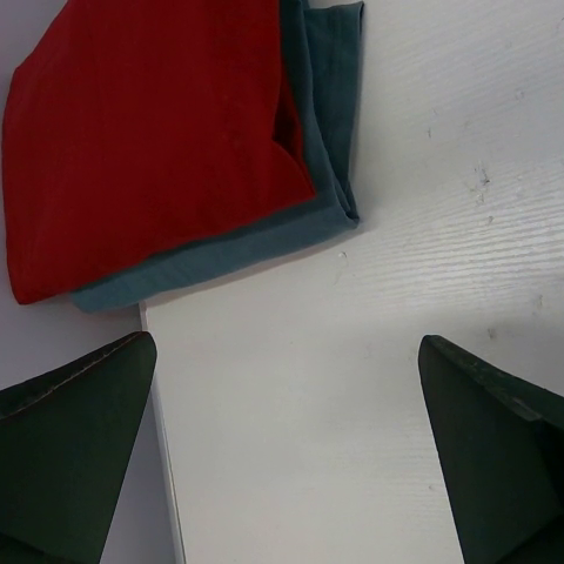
tool tip to the cloth at (x=152, y=135), distance please
17.0 cm
